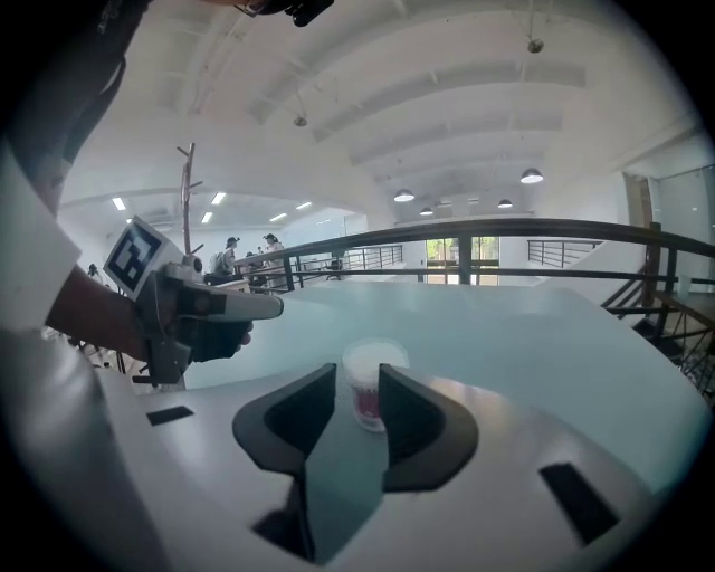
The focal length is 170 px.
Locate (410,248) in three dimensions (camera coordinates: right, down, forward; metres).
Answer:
(2.269, -1.411, 6.903)

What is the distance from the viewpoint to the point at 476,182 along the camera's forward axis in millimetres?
4199

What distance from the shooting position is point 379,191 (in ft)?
18.068

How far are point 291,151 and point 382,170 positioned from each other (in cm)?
278.8

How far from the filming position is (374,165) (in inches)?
172.28

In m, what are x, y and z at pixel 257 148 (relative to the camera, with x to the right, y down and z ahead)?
(-1.841, -2.483, 2.376)

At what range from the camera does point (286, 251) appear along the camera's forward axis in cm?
147.9

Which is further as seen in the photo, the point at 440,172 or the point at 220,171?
the point at 440,172

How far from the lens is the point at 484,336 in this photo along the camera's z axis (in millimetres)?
278

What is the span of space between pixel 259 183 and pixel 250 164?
395 mm

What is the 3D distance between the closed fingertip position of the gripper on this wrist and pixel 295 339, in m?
0.307

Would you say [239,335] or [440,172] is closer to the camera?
[239,335]

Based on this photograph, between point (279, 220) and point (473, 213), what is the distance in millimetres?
7011

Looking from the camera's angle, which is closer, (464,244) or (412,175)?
(464,244)

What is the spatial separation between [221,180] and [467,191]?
6.622 metres

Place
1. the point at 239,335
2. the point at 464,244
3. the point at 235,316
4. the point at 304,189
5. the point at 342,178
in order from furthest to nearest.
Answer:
the point at 342,178
the point at 304,189
the point at 464,244
the point at 239,335
the point at 235,316

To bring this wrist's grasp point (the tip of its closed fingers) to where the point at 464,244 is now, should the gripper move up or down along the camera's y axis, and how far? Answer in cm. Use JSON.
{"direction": "up", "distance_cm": 23.0}

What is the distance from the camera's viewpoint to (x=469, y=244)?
0.693 m

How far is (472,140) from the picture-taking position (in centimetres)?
281.7

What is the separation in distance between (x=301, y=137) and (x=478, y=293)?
4.338 meters

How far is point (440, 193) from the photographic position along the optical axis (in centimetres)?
520.4

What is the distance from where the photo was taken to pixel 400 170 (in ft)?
14.691

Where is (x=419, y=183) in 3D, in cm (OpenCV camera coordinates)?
(208.5, -327.3, 499.3)

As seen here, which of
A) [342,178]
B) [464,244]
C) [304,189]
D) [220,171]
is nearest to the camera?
[464,244]

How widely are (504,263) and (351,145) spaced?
6.384m

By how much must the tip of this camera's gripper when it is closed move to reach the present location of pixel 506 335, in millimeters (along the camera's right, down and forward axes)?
(303, 54, 155)

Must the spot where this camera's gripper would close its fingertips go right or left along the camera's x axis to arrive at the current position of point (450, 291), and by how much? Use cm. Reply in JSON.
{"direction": "right", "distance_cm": 36.1}
